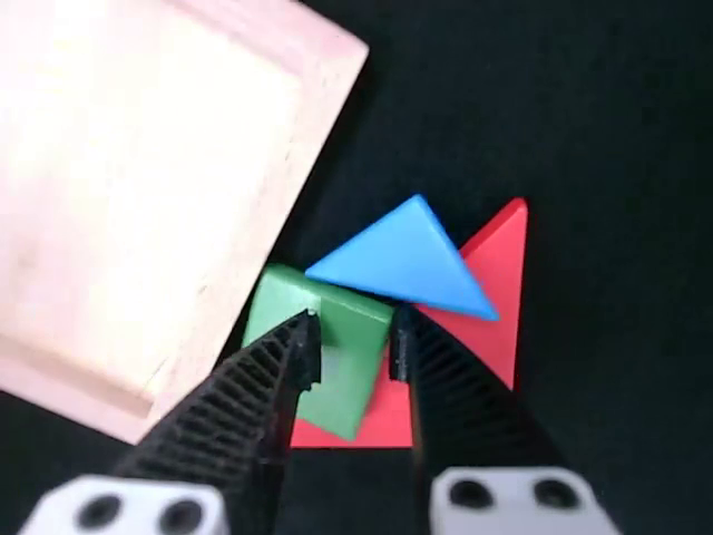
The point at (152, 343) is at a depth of 14.7 centimetres.
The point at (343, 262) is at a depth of 12.6 centimetres.
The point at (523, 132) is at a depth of 12.7 centimetres.
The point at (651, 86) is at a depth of 12.4 centimetres.
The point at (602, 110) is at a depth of 12.6 centimetres.
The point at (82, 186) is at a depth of 13.0 centimetres.
